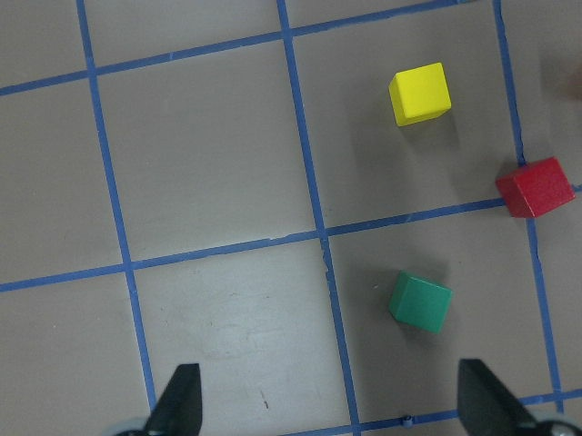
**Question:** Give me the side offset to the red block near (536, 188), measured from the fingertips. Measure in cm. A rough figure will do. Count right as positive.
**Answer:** +24

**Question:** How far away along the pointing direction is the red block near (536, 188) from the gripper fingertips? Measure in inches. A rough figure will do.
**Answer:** 11

